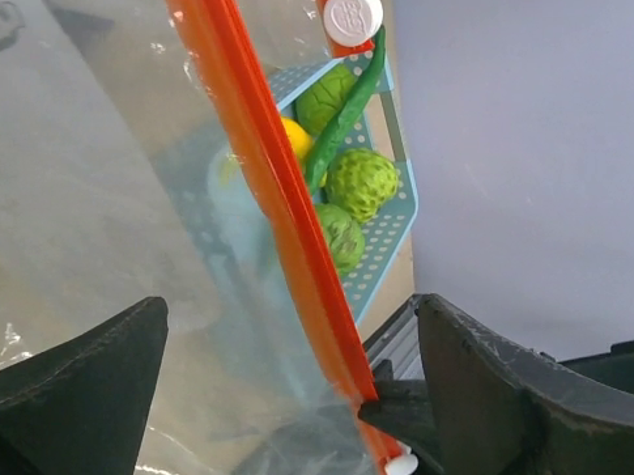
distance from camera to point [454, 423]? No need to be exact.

approximately 11 cm

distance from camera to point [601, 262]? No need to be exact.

approximately 71 cm

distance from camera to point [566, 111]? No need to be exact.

approximately 69 cm

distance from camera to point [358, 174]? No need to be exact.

approximately 51 cm

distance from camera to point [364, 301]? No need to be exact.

approximately 47 cm

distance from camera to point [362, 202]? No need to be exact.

approximately 51 cm

